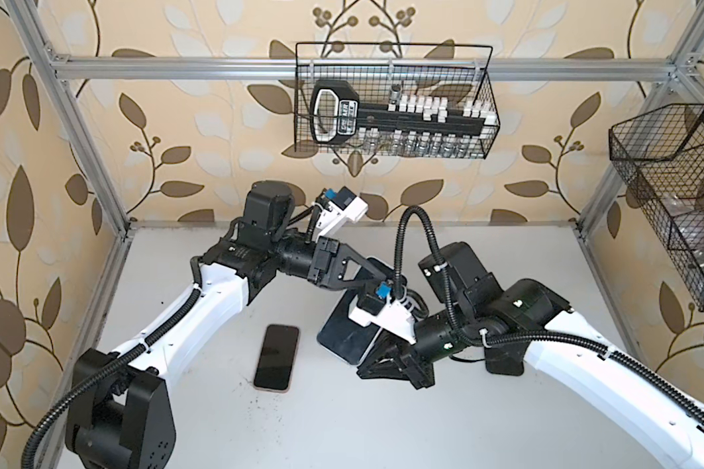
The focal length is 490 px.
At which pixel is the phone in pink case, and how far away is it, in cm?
(275, 365), 96.9 cm
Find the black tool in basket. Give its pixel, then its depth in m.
(338, 116), 0.853 m
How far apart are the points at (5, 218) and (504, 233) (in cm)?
106.9
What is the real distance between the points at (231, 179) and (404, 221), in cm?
66.1
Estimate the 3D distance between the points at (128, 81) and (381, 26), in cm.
50.7
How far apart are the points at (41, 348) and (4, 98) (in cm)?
46.1
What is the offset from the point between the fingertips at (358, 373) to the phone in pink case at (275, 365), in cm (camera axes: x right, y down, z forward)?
-14.5, 4.0, 27.5
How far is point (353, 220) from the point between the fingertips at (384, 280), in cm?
9.7
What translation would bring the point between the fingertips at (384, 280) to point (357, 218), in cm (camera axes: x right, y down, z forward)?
-3.7, -8.9, 1.7
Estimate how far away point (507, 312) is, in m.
0.523
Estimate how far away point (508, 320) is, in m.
0.516
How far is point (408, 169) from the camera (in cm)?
113.6
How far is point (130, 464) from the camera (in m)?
0.475
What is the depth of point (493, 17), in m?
0.870
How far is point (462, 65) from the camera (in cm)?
91.4
